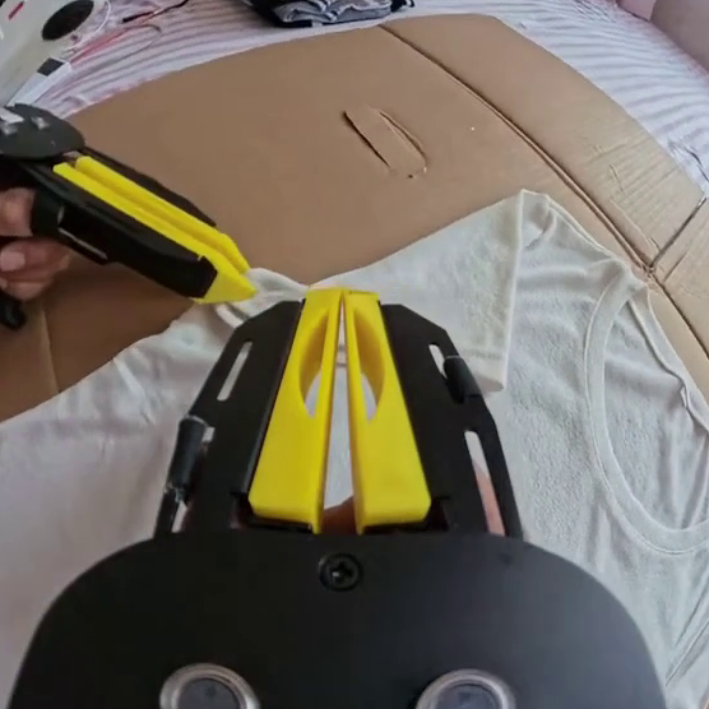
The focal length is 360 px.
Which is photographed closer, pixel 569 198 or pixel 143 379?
pixel 143 379

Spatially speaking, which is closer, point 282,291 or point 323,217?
point 282,291

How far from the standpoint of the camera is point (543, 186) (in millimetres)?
382

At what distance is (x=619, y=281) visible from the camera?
324mm

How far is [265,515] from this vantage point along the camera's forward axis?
0.211 feet

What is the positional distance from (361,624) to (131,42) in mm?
877

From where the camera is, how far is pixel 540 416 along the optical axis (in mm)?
287

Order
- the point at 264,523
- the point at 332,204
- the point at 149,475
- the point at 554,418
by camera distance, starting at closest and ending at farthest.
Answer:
the point at 264,523, the point at 149,475, the point at 554,418, the point at 332,204

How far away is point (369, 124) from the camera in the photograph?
38.7cm

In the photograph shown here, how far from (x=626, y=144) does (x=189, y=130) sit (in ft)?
2.234

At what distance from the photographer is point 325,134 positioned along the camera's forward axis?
0.377 meters

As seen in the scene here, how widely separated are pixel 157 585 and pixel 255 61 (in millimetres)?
631

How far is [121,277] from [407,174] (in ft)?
1.045

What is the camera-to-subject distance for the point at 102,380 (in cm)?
25.0

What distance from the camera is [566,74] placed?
49.6 cm

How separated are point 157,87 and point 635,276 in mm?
715

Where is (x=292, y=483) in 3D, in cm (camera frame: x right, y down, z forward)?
(-1.2, 2.5, 6.8)

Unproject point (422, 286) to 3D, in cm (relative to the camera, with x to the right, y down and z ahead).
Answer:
(6.1, -5.9, 31.1)

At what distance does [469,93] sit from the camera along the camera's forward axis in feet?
1.430

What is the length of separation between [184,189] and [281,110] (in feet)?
0.566

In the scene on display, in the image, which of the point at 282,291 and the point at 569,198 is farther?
the point at 569,198

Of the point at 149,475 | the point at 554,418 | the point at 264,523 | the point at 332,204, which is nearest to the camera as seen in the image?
the point at 264,523

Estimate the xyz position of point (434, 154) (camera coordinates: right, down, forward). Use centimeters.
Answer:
(9.9, -23.3, 38.0)
